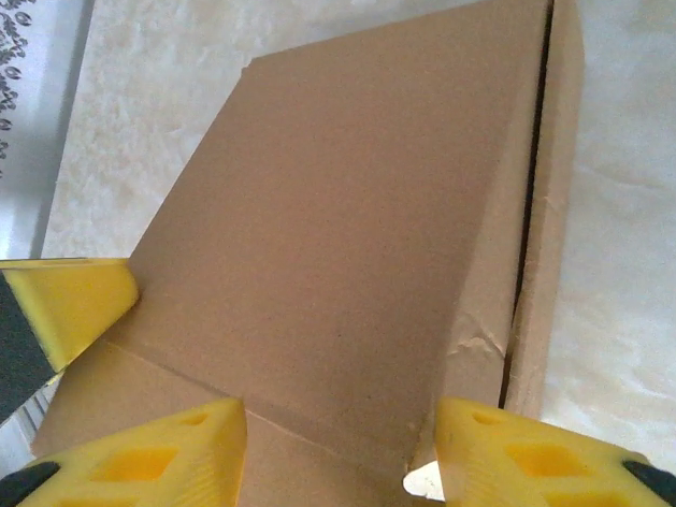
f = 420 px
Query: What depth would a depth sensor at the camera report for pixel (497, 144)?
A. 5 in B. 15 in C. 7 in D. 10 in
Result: A
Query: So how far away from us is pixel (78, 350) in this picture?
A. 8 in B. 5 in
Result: B
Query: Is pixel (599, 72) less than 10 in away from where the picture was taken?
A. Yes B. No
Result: A
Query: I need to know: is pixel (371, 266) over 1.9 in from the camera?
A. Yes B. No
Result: A
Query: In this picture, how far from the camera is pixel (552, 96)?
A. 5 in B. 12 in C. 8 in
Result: A
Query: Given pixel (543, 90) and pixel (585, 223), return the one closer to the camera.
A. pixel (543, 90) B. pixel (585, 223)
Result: A
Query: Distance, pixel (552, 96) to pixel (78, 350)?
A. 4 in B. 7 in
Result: B
